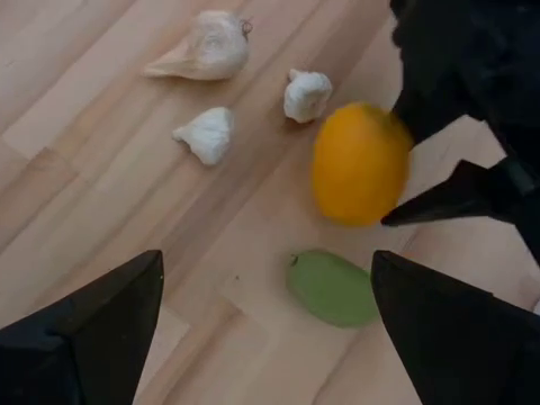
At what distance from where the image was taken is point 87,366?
6.1cm

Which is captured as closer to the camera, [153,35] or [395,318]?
[395,318]

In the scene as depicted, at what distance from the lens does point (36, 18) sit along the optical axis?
218 mm

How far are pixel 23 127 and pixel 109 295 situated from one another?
18.9cm

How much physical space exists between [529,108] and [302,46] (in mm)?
161

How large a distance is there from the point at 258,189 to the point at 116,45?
13.3 cm

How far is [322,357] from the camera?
242 mm

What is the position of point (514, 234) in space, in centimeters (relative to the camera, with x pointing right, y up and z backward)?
(19.3, -2.6, -30.3)

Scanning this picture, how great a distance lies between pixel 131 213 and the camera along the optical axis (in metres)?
0.218

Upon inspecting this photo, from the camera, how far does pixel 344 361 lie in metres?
0.246

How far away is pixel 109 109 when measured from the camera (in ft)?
0.734

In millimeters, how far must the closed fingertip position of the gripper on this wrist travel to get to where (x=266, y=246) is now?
132

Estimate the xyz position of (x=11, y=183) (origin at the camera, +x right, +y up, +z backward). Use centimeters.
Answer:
(-15.2, 1.1, -20.1)

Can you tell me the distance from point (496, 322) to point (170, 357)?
19.1 cm

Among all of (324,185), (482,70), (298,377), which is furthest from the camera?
(298,377)

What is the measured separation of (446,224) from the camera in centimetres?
28.5

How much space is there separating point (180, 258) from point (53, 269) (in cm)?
7.4

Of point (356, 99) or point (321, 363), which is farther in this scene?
point (356, 99)

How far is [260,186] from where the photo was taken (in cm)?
24.6

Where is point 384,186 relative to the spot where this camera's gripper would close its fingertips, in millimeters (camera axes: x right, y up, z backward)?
(62, 29, -99)

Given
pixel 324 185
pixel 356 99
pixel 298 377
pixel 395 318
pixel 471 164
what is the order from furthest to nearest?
pixel 356 99 > pixel 298 377 > pixel 324 185 > pixel 471 164 > pixel 395 318

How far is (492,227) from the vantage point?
29.7cm

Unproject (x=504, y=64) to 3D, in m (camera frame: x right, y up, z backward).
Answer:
(0.082, 0.048, -0.135)

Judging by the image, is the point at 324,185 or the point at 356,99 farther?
the point at 356,99

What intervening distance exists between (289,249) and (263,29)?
0.519 ft

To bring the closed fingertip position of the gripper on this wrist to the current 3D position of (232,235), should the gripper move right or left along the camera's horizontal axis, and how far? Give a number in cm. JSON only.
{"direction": "left", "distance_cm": 2.5}

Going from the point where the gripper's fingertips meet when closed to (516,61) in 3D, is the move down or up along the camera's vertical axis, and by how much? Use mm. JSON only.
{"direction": "up", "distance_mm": 69}
